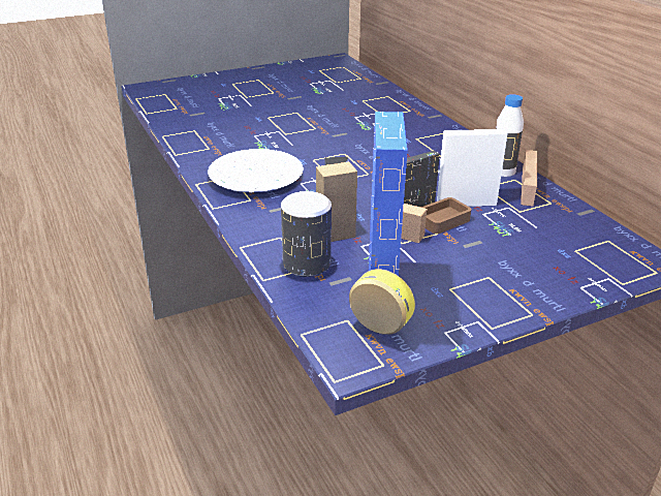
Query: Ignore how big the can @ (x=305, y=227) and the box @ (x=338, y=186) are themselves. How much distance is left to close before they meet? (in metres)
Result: 0.028
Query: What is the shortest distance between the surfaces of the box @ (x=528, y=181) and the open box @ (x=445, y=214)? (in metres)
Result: 0.111
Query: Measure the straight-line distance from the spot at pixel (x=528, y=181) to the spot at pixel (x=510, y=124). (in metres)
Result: 0.120
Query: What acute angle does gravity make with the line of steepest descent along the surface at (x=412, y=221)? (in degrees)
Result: 0
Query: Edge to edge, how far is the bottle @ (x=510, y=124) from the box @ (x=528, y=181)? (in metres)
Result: 0.013
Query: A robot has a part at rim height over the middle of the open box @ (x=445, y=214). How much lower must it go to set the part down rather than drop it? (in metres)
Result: 0.016
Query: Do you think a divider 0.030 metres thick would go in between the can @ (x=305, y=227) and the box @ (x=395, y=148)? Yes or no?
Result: yes
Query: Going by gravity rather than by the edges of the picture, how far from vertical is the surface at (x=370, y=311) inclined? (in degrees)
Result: 0
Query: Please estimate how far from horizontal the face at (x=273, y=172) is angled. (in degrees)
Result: 0
